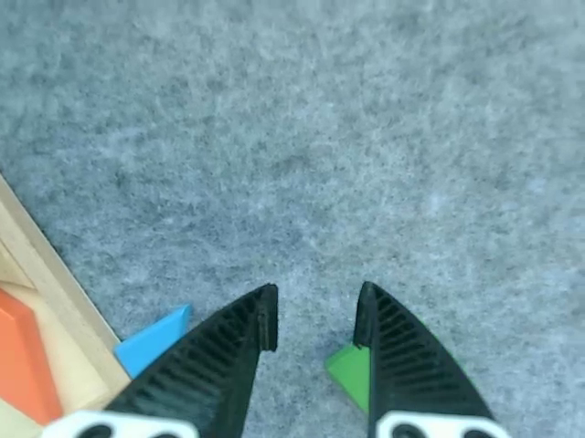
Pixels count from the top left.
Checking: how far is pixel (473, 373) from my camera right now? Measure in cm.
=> About 14.9 centimeters
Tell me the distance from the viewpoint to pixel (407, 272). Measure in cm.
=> About 14.5 centimeters
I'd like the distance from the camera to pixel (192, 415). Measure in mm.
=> About 78 millimeters
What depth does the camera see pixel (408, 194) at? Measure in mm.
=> About 141 millimeters
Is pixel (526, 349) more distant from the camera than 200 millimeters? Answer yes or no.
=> No
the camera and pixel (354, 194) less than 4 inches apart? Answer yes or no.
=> No
